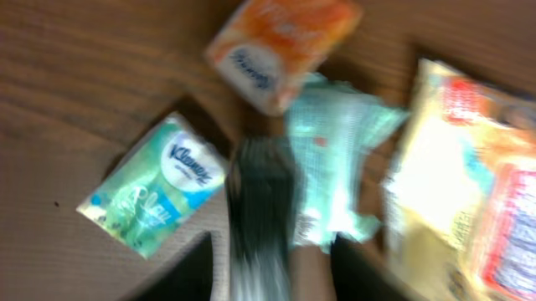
Comparing the orange packet @ <276, 40> with the teal packet @ <166, 178>, the fingertips are nearer to the teal packet.
